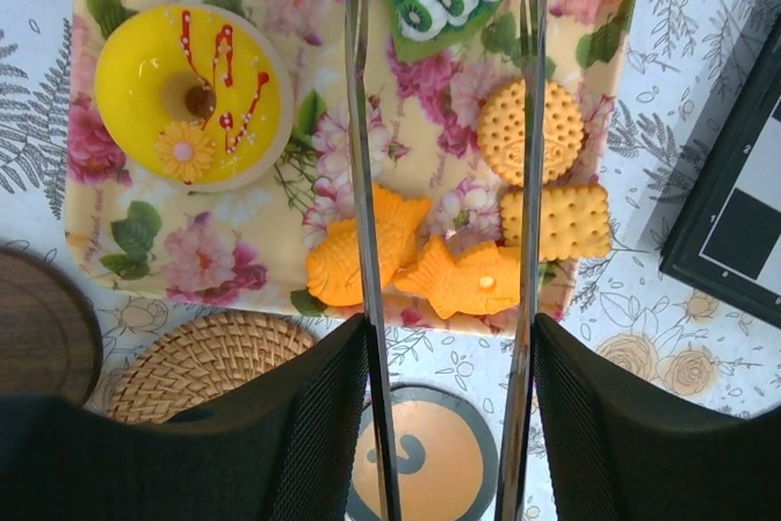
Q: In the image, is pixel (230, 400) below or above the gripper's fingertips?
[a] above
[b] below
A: b
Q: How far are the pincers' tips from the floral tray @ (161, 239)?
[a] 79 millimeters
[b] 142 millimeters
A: b
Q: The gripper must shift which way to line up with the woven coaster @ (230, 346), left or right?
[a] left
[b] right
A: a
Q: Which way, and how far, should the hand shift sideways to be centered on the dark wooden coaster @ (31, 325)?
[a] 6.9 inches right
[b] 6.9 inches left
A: b
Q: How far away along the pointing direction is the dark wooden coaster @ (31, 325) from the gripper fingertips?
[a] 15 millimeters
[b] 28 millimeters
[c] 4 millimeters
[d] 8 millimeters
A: b
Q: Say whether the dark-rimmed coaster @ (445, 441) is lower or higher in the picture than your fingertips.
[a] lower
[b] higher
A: a
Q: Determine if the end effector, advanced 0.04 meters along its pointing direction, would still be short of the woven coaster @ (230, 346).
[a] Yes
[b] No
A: b
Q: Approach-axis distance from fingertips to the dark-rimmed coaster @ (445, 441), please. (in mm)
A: 9 millimeters
